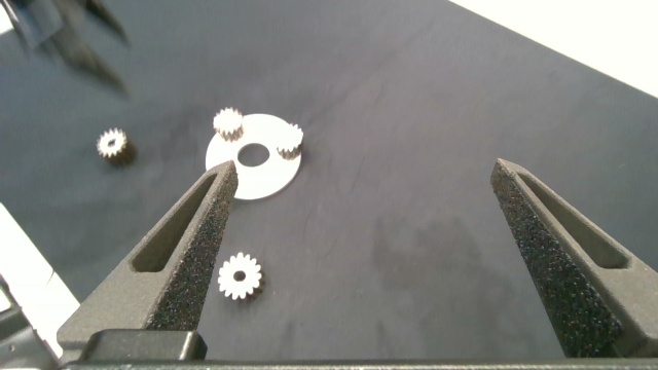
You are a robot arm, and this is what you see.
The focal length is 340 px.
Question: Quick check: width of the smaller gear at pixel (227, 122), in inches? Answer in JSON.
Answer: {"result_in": 1.6}

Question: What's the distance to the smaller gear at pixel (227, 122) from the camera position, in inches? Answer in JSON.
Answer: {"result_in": 19.2}

